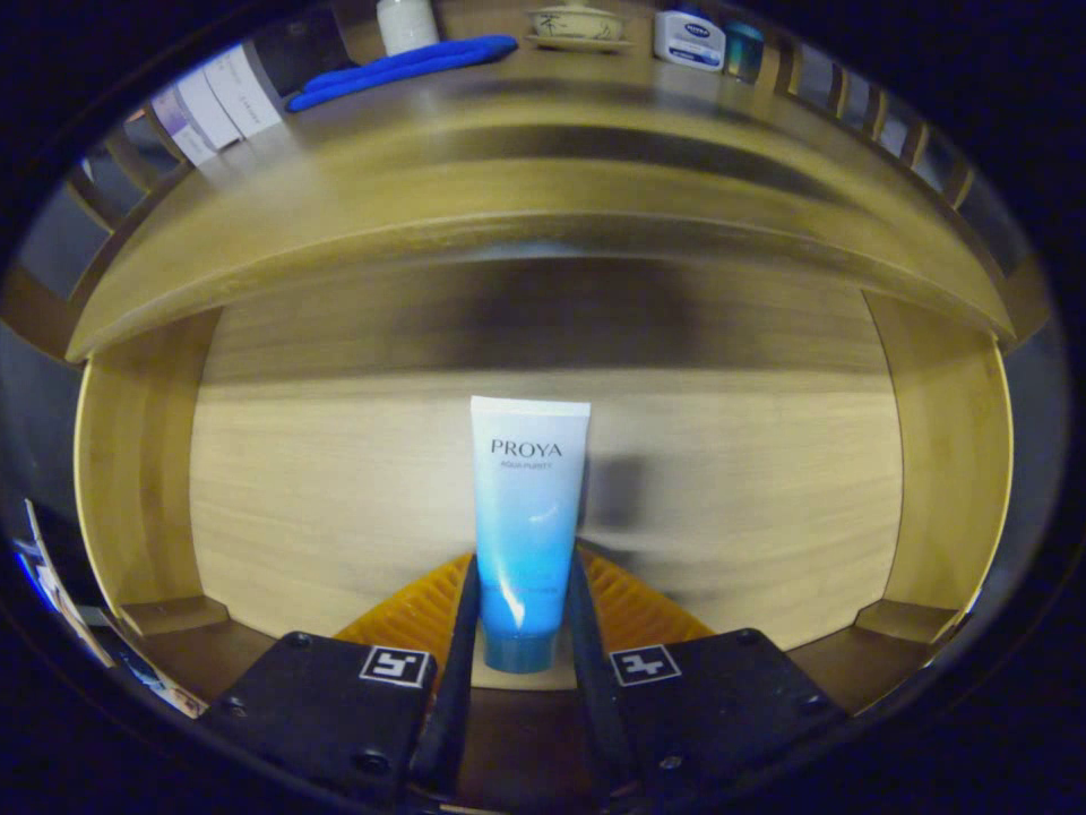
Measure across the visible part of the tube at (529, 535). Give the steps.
Real size ≈ 3.4 cm
Endpoints: (476, 535), (576, 535)
Apparent size = 576 − 476 = 100 px
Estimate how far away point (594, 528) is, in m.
0.14
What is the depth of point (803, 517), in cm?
13.6
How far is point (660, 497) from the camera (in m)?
0.14
